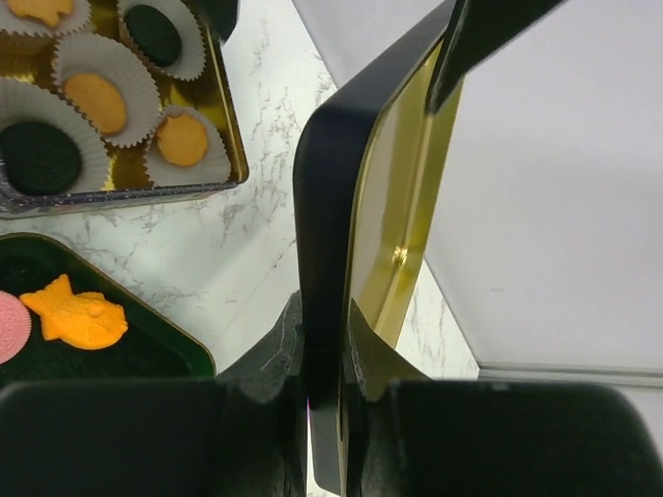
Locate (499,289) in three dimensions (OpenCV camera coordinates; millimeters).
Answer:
(292, 69, 693)

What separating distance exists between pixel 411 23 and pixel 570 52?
0.585ft

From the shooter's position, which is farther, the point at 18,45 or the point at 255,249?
the point at 255,249

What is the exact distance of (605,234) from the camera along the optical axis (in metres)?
0.549

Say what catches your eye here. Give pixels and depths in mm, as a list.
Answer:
- gold tin [236, 155]: 344 mm
- lid [329, 207]: 85 mm

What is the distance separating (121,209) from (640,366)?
800mm

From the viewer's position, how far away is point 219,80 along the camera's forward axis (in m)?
0.341

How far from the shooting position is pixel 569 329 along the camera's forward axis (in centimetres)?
68.5

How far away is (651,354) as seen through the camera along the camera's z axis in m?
0.644

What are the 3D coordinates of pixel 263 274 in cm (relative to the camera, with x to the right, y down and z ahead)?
(-6.6, 2.6, 40.7)

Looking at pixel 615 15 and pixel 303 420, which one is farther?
pixel 615 15

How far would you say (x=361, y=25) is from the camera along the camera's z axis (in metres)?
0.507

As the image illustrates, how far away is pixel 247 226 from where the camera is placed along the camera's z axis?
0.399 meters

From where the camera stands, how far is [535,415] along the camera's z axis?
32 millimetres

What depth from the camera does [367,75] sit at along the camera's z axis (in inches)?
4.20

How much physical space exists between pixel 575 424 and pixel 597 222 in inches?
24.34

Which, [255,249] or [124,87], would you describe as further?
[255,249]

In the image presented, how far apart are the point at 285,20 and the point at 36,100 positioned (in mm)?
330
